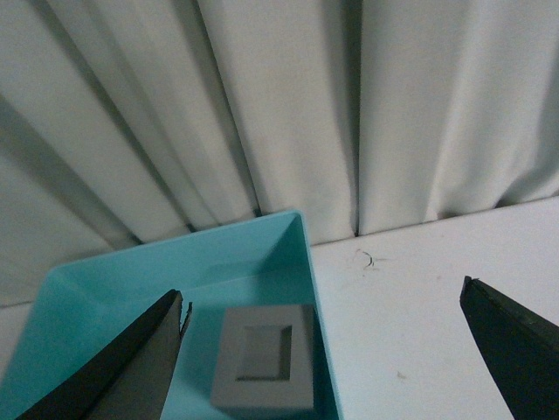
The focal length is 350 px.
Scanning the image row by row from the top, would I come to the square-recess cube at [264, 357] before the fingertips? No.
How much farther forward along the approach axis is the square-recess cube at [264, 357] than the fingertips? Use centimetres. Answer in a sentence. Looking down the gripper's axis, the fingertips are behind the square-recess cube at [264, 357] by 13 centimetres.
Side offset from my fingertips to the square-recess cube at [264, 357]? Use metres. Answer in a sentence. In the left-right direction, the square-recess cube at [264, 357] is displaced from the claw by 0.02 metres left.
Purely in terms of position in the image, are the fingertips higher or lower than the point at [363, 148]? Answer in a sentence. The fingertips are lower in the image.
